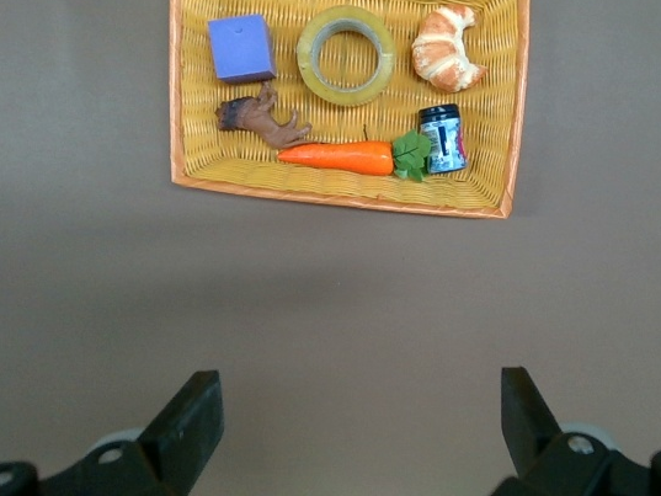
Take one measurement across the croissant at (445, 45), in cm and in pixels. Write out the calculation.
Actual size ≈ 9.6 cm
Opposite edges: (437, 10), (456, 91)
Size in pixels = √((456 - 437)² + (91 - 10)²) = 83 px
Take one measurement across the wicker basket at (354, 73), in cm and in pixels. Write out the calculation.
Actual size ≈ 39.6 cm
Opposite edges: (170, 53), (525, 92)
Size in pixels = √((525 - 170)² + (92 - 53)²) = 357 px
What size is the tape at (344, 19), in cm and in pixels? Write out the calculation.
Actual size ≈ 11.0 cm
Opposite edges: (345, 6), (345, 105)
Size in pixels = 105 - 6 = 99 px
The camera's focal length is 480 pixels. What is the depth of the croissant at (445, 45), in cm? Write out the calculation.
Distance from the camera = focal length · actual size / size in pixels = 480 · 9.6 / 83 = 55.5 cm
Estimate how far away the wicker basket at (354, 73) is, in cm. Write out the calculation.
Distance from the camera = focal length · actual size / size in pixels = 480 · 39.6 / 357 = 53.2 cm
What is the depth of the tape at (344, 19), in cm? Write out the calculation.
Distance from the camera = focal length · actual size / size in pixels = 480 · 11.0 / 99 = 53.3 cm
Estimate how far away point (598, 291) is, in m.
0.637
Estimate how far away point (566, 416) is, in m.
0.656
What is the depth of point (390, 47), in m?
0.545
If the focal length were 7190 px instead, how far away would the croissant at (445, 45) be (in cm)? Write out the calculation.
Distance from the camera = focal length · actual size / size in pixels = 7190 · 9.6 / 83 = 831.6 cm
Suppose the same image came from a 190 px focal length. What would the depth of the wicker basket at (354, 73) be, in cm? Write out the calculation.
Distance from the camera = focal length · actual size / size in pixels = 190 · 39.6 / 357 = 21.1 cm
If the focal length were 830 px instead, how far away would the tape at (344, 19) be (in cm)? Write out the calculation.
Distance from the camera = focal length · actual size / size in pixels = 830 · 11.0 / 99 = 92.2 cm
